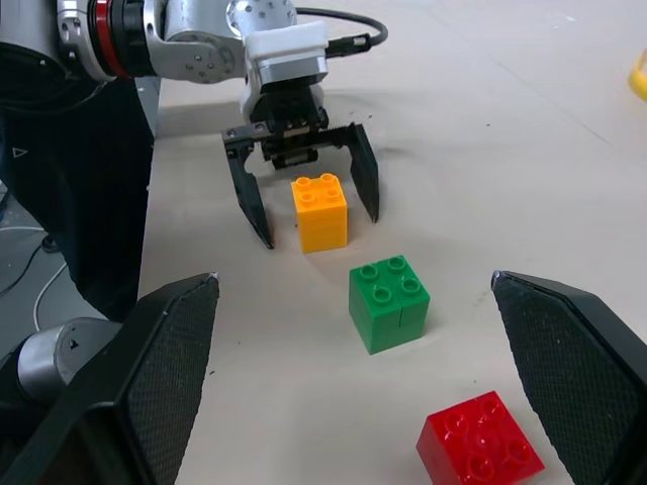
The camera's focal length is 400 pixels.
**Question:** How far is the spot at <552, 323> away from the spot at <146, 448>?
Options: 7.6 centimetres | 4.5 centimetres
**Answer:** 7.6 centimetres

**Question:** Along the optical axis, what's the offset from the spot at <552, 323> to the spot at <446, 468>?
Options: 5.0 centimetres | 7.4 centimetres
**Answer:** 7.4 centimetres

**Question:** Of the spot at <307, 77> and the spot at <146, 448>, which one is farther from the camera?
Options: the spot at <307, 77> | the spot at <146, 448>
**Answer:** the spot at <307, 77>

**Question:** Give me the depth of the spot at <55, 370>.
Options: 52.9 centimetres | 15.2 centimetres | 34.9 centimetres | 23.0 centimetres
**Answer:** 34.9 centimetres

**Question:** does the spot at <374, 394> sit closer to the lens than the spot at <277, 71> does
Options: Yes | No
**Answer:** Yes

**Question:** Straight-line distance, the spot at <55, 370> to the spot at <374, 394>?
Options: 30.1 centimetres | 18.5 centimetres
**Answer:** 30.1 centimetres

